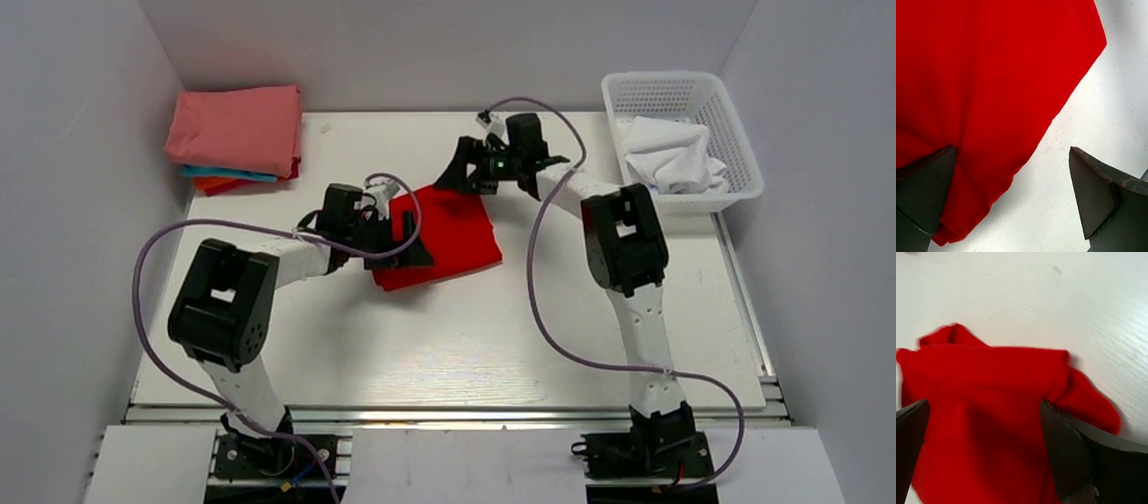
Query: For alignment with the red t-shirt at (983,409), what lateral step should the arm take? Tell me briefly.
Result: Roughly 0.3 cm to the left for the red t-shirt at (983,409).
